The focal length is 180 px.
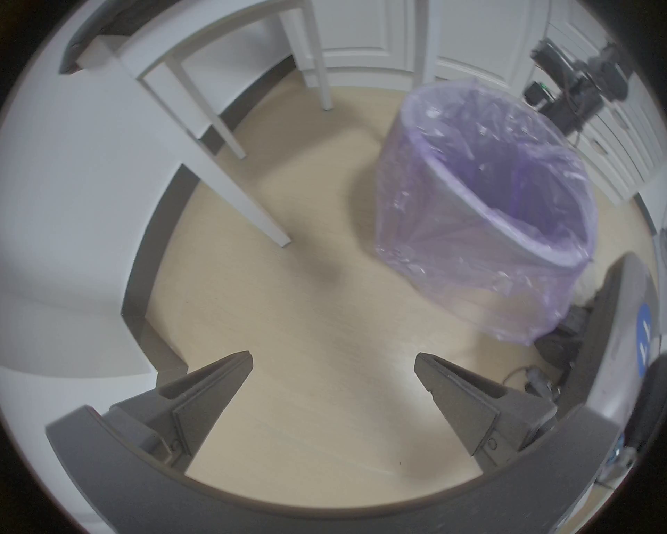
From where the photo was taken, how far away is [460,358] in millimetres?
259

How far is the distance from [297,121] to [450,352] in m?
0.733

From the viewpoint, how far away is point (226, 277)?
15.02 inches

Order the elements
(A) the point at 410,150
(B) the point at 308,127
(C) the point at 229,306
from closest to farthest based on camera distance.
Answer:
(A) the point at 410,150 < (C) the point at 229,306 < (B) the point at 308,127

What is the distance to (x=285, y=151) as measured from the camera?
44.6 centimetres

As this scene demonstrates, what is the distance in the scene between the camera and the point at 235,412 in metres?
0.301

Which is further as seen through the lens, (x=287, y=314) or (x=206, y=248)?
(x=206, y=248)

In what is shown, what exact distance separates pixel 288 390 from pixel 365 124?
68.1 centimetres

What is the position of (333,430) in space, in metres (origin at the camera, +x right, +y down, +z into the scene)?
(0.002, 0.305, 0.265)

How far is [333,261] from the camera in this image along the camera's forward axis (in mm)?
345

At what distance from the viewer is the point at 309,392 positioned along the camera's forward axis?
29.3 cm

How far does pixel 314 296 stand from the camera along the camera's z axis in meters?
0.335

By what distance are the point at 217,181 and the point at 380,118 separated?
0.505 metres

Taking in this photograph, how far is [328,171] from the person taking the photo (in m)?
0.401

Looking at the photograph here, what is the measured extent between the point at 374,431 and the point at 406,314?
0.229 metres

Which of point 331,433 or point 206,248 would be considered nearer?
point 331,433

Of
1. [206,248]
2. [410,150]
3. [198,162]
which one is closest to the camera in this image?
[410,150]

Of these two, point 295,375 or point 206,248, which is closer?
point 295,375

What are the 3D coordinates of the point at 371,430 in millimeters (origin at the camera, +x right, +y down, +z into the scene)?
(71, 297, 254)

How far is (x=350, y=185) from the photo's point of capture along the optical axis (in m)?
0.381

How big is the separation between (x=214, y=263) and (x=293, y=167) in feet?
1.039

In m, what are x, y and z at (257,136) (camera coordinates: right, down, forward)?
(-0.253, -0.439, 0.492)

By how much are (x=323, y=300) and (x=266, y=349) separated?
15.2 centimetres
